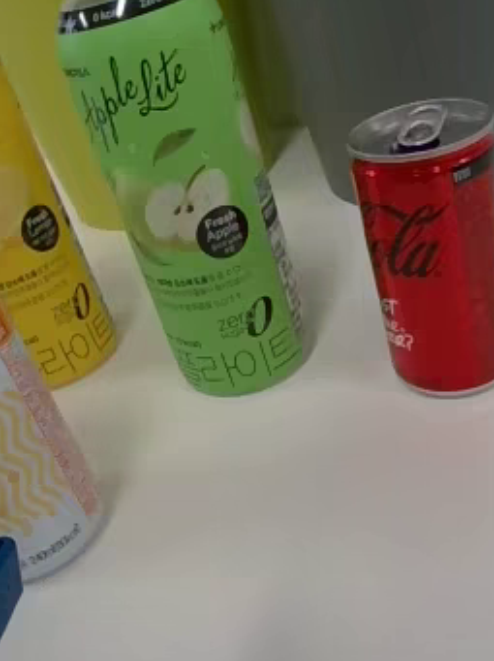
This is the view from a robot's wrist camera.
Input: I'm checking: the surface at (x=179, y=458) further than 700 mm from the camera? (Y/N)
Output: N
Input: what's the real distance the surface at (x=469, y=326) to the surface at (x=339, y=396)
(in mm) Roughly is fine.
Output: Around 67 mm
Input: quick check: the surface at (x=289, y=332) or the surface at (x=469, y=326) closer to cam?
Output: The surface at (x=469, y=326)
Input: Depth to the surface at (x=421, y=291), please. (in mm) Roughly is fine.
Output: Around 271 mm
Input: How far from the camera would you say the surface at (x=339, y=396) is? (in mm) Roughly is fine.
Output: Around 319 mm
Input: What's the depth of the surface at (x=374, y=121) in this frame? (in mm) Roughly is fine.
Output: Around 279 mm
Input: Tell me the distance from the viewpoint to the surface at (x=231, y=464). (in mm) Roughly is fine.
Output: Around 302 mm
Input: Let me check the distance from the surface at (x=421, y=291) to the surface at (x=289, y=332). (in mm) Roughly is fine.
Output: Around 76 mm
